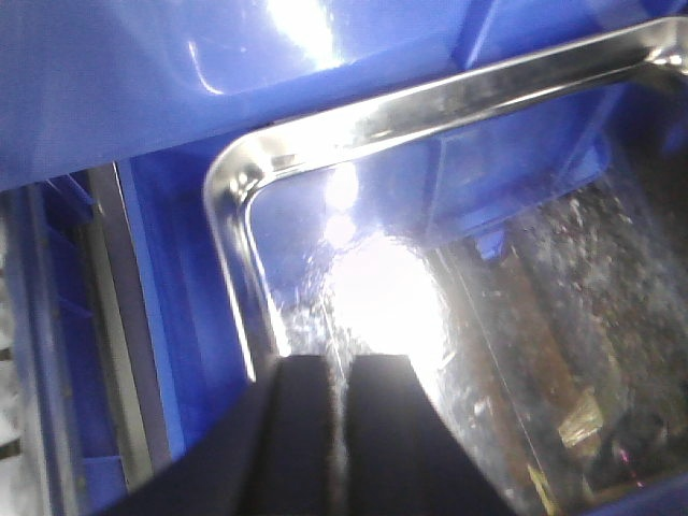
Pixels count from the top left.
Pixel <478, 374> appears at a camera distance of 0.233 m.
Between pixel <619, 305> and the silver tray at <430, 105>, the nearer to the camera turns out to be pixel <619, 305>.
Seen from the camera, pixel <434, 254> lies at a depth of 0.262 m.
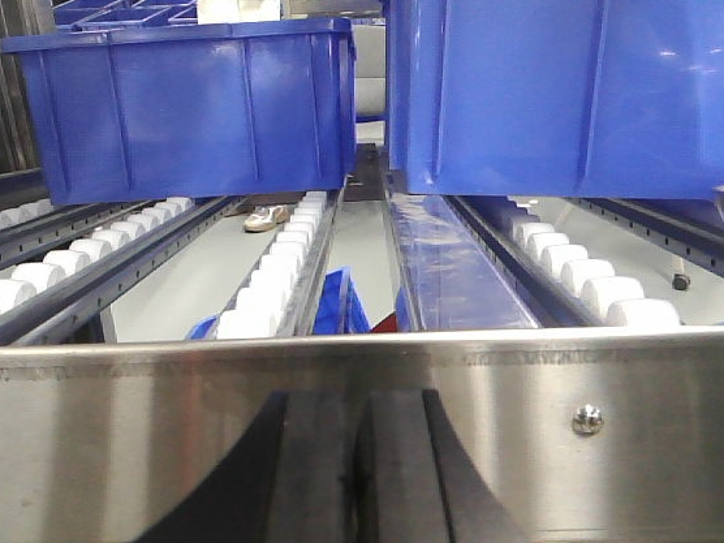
The steel rail at <619, 406> appears at a camera distance of 0.198 m.
Between pixel <162, 449> and pixel <465, 149>, the nearer to the camera turns out to be pixel <162, 449>.
Seen from the camera, pixel <543, 459> lies at a depth of 0.201 m.
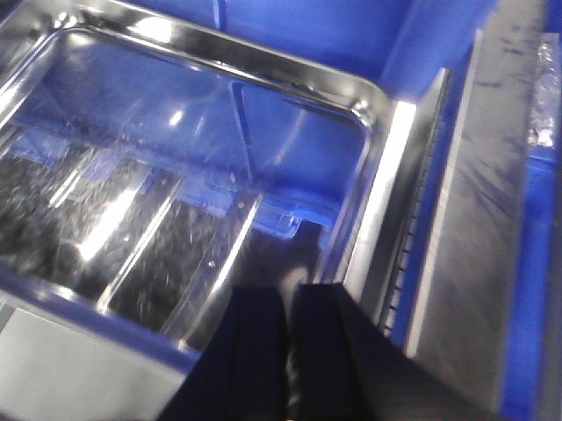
The grey metal ledge at <465, 228> appears at a camera distance of 0.221 m.
Between pixel <336, 338> and pixel <17, 19>, the nearer to the camera turns out to be pixel <336, 338>.
Seen from the camera, pixel <503, 87> lies at a depth of 0.266 m.
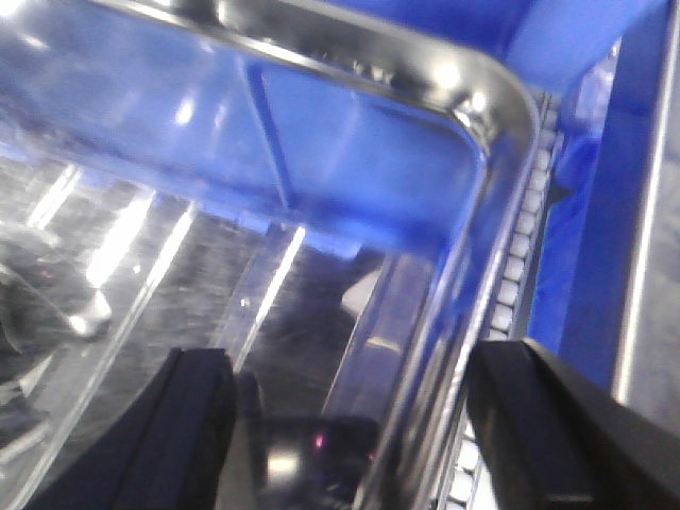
Pixel <626, 414> appears at a camera distance of 0.087 m.
Between pixel <672, 168> and pixel <142, 465>, the nearer to the camera turns out to be pixel <142, 465>.
Seen from the camera, pixel <607, 397> lies at a depth of 0.093 m.
